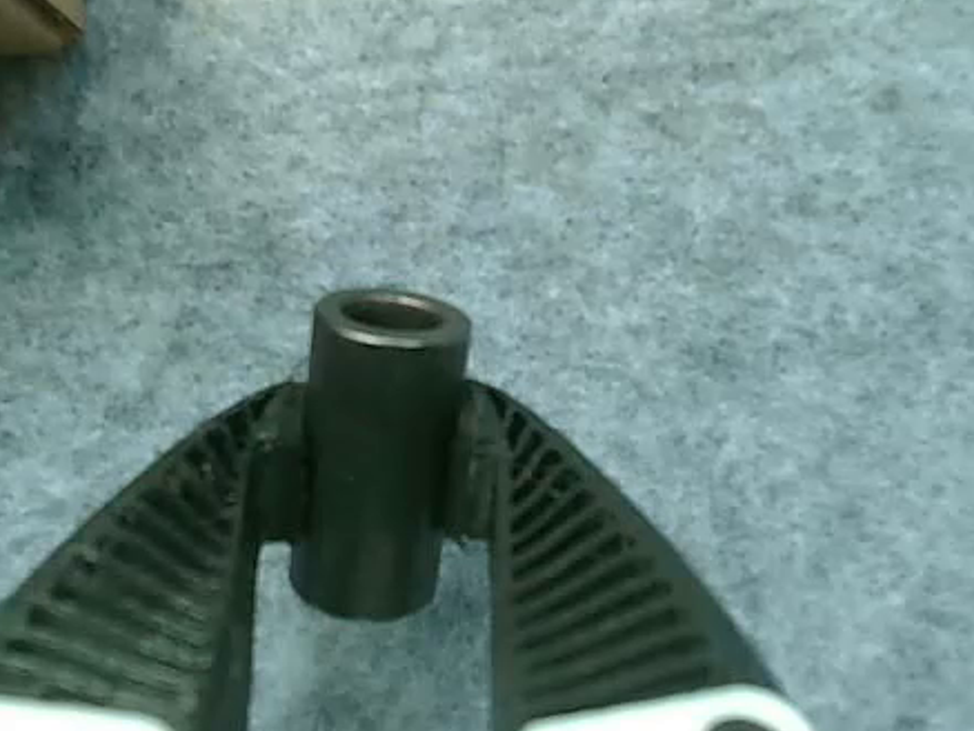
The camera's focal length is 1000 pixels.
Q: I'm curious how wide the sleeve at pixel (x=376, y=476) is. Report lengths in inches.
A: 0.7 in wide.
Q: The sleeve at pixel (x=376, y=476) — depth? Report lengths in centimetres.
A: Depth: 11.4 cm.
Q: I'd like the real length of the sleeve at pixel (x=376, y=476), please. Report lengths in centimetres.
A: My estimate is 3.9 cm.
